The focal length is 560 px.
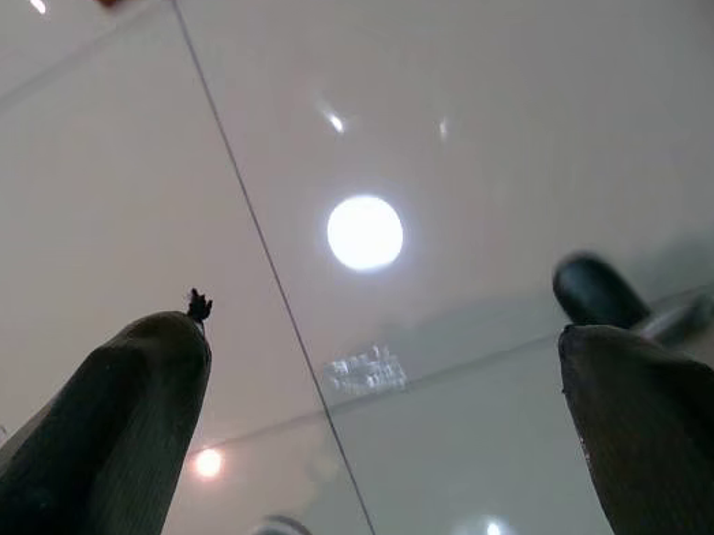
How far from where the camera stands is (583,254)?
0.639 m

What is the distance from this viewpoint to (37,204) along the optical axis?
0.842 meters

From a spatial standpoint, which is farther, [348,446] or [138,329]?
[348,446]

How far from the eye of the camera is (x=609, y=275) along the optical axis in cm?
61.7

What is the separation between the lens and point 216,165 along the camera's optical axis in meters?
0.748

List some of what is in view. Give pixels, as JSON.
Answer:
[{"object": "tiled floor", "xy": [307, 135]}]

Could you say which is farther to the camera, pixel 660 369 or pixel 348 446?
pixel 348 446

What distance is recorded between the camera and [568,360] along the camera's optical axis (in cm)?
9.9

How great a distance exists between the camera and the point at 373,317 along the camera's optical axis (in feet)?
2.297

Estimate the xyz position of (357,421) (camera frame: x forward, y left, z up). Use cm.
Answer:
(71.3, 0.0, -19.8)

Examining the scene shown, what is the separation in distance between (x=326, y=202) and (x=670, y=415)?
0.652 metres

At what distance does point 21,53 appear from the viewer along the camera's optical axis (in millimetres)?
831

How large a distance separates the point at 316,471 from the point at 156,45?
2.020 ft

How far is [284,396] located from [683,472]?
0.702 m

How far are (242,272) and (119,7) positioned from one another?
40.6 cm

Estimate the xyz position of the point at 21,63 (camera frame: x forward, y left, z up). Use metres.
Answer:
(0.833, 0.510, 0.310)

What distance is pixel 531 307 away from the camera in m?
0.651

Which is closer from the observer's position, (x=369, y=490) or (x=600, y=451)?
(x=600, y=451)
